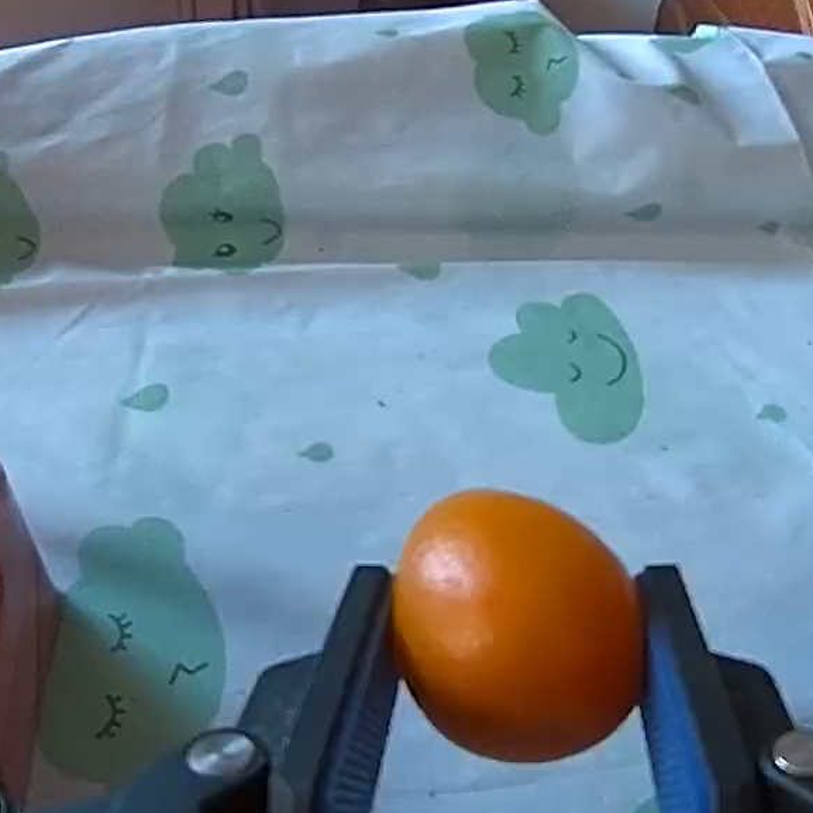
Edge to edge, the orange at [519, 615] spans 3.1 cm.
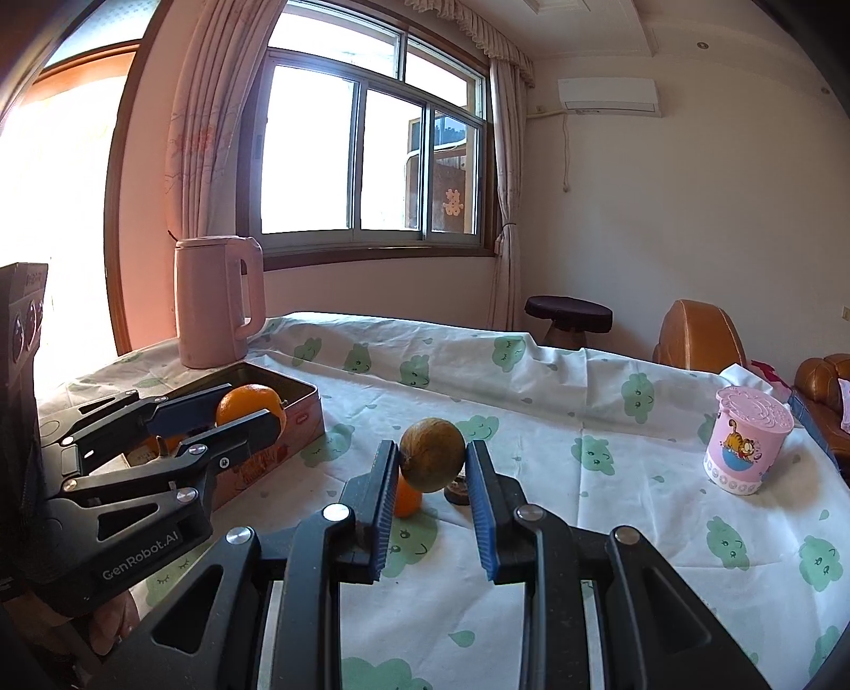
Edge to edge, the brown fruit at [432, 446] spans 2.3 cm.
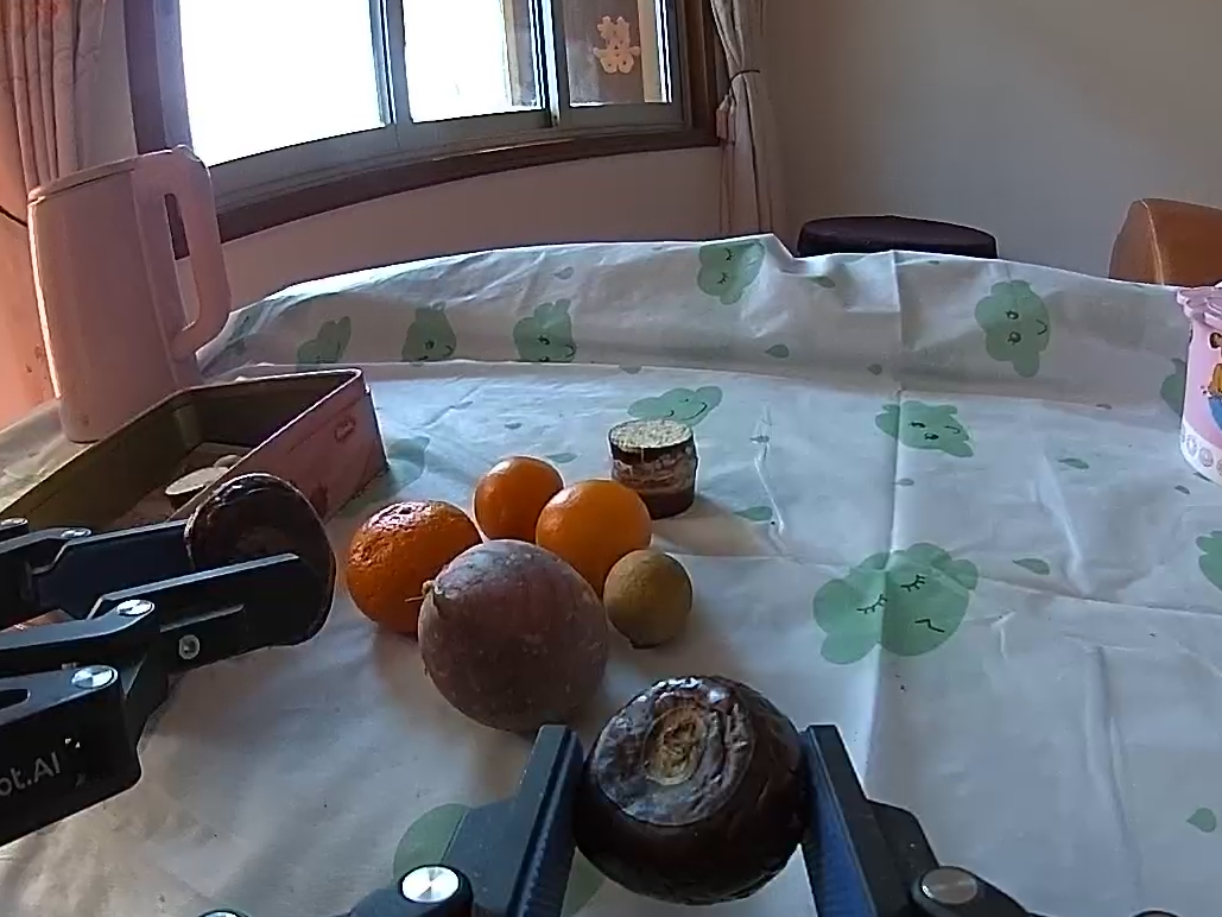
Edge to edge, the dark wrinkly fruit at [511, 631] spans 4.7 cm.
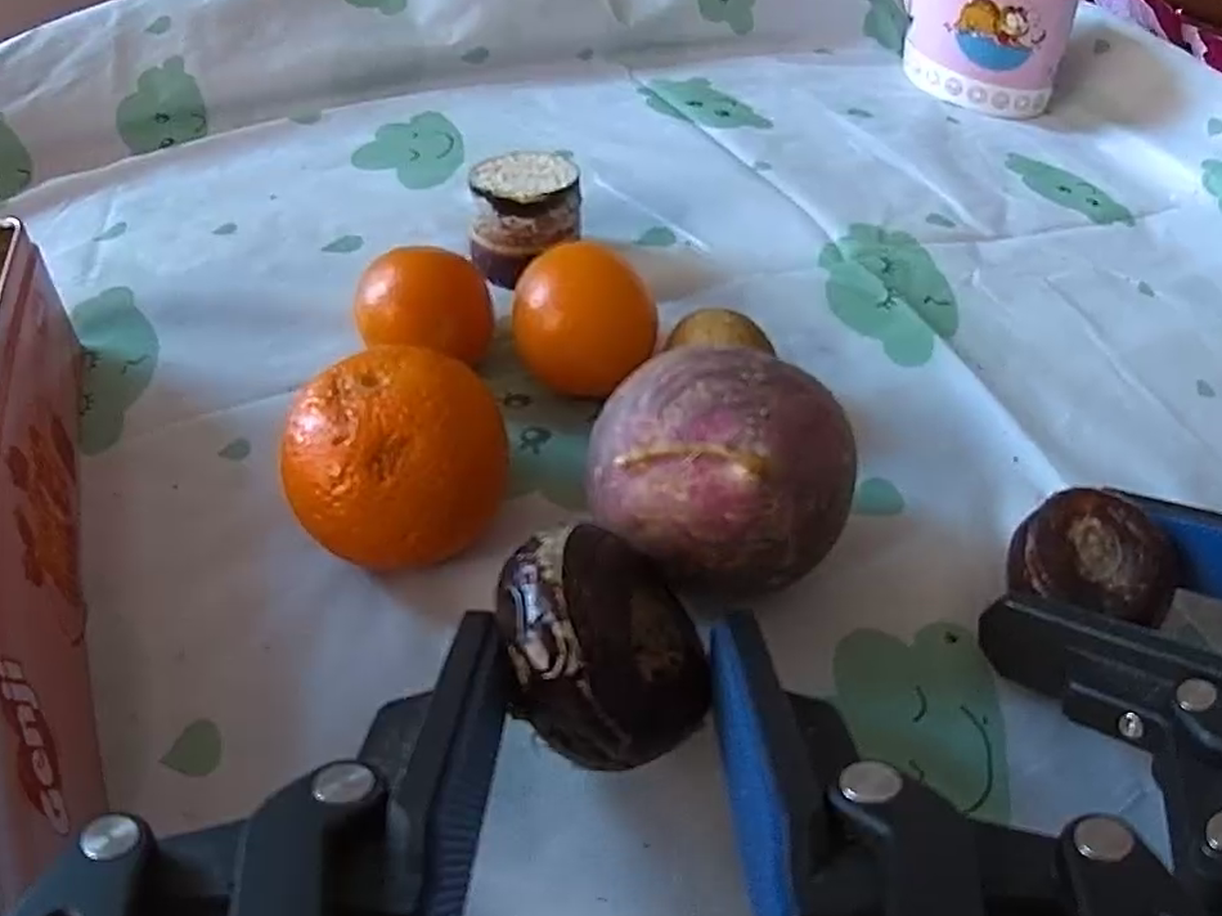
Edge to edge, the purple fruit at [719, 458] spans 4.7 cm.
